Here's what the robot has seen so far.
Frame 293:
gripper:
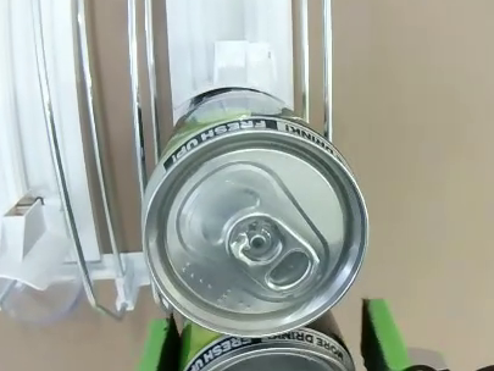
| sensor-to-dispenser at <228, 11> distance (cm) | 21.6 |
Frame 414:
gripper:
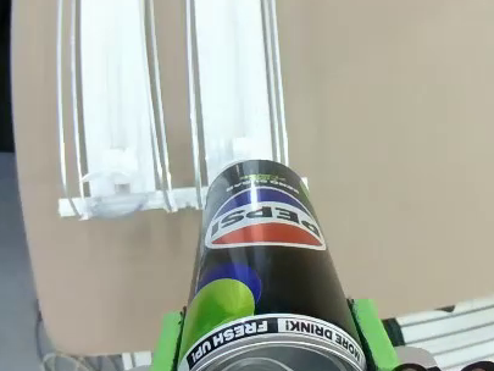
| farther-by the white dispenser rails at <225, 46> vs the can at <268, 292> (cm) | 30.0 |
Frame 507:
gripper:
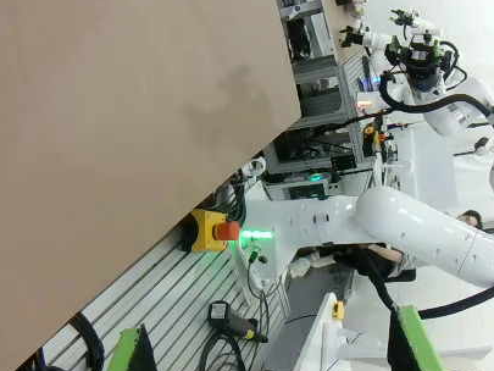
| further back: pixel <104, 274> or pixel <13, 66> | pixel <104, 274> |
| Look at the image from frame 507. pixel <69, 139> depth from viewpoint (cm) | 43.6 |
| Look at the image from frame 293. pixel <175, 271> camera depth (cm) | 10.7 |
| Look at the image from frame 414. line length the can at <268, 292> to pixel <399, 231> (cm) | 37.1 |
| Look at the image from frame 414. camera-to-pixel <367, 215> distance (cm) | 44.9 |
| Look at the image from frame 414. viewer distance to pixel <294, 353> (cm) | 10.2 |
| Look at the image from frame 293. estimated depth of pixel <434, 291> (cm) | 28.8 |
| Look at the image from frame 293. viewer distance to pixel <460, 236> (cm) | 27.6 |
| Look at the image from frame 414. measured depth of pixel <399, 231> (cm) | 45.3 |
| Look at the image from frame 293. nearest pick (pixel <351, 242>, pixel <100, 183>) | pixel <351, 242> |
